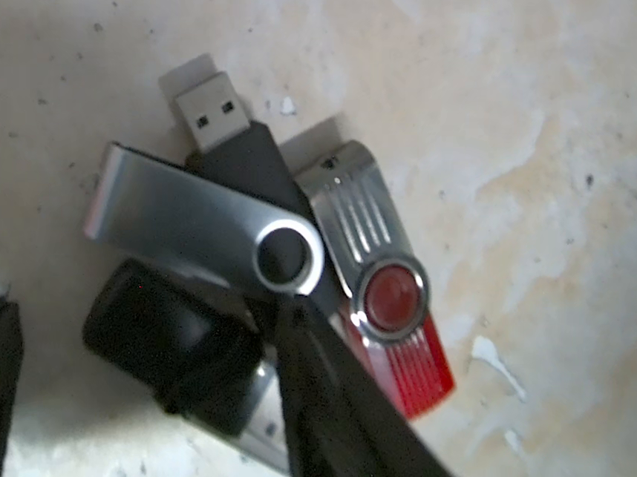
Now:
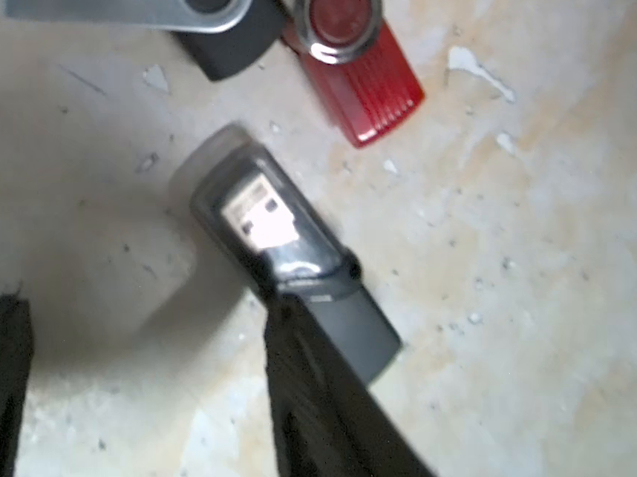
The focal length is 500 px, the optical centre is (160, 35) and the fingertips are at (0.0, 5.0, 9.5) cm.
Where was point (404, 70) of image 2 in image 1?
[440, 363]
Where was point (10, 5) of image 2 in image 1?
[105, 229]
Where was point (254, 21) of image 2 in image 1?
[312, 294]
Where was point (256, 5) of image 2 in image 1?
[320, 282]
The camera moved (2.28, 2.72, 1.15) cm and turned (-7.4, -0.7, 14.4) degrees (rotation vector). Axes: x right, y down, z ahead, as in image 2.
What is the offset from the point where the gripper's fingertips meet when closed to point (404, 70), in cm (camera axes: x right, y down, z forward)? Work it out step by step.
Same point in image 1: (440, 363)
Lens distortion: small, but non-square pixels can throw off triangulation
Estimated depth ≈ 9.8 cm
Right of the camera = (x - centre x) × depth / focal length = (404 - 160) × 9.8 / 500 = 4.8 cm
Down from the camera = (y - centre y) × depth / focal length = (70 - 35) × 9.8 / 500 = 0.7 cm
From the fingertips = (right, down, depth) - fingertips = (4.8, 0.7, 9.8) - (0.0, 5.0, 9.5) = (4.8, -4.3, 0.3) cm
Is that point where the fingertips would close? no
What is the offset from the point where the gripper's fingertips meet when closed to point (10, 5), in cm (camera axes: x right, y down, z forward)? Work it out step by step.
Same point in image 1: (105, 229)
Lens distortion: small, but non-square pixels can throw off triangulation
Estimated depth ≈ 8.0 cm
Right of the camera = (x - centre x) × depth / focal length = (10 - 160) × 8.0 / 500 = -2.4 cm
Down from the camera = (y - centre y) × depth / focal length = (5 - 35) × 8.0 / 500 = -0.5 cm
From the fingertips = (right, down, depth) - fingertips = (-2.4, -0.5, 8.0) - (0.0, 5.0, 9.5) = (-2.4, -5.5, -1.5) cm
Is that point where the fingertips would close? no
